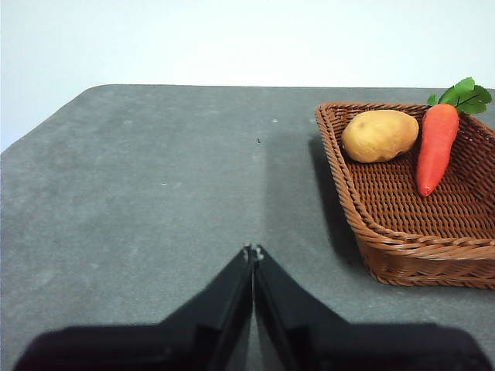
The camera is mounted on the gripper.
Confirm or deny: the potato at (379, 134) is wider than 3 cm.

yes

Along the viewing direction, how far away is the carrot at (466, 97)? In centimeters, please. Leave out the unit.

42.6

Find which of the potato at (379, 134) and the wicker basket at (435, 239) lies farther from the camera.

potato

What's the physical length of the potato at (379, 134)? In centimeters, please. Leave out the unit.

8.9

